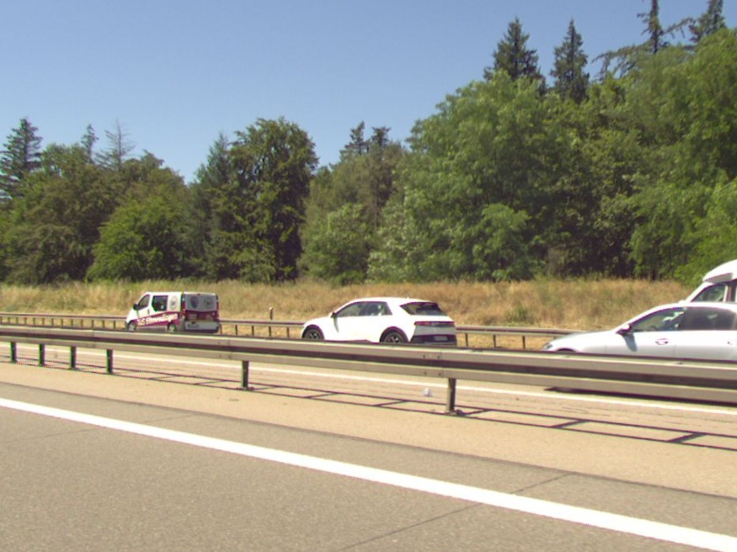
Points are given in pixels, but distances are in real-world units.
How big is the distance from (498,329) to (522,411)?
27.6ft

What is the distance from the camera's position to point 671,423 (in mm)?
9209

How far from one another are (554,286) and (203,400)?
82.0 feet

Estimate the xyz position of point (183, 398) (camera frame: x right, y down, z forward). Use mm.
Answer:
(-2577, 1673, 11953)

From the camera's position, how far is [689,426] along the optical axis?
9126 mm

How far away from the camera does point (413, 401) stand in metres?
11.4

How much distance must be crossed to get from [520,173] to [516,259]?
211 inches

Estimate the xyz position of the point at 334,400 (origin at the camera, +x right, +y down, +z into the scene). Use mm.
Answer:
(-447, 1650, 11511)

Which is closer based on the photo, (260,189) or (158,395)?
(158,395)

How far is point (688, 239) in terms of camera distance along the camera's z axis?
125ft

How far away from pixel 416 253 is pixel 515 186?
29.6 ft

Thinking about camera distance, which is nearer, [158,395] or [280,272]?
[158,395]

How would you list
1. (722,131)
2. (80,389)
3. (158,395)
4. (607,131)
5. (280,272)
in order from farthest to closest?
(280,272) > (607,131) > (722,131) > (80,389) > (158,395)

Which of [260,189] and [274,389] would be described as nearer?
[274,389]

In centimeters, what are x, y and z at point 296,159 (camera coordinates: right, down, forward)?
(-653, -1048, 7841)

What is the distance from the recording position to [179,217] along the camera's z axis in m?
81.3

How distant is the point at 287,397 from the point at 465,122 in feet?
118

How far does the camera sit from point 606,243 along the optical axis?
46.1m

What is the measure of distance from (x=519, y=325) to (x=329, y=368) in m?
8.86

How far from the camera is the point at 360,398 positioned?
11848 millimetres

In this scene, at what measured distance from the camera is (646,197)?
3993 cm

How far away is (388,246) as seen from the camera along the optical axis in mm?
52893

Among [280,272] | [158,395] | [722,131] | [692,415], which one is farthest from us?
[280,272]
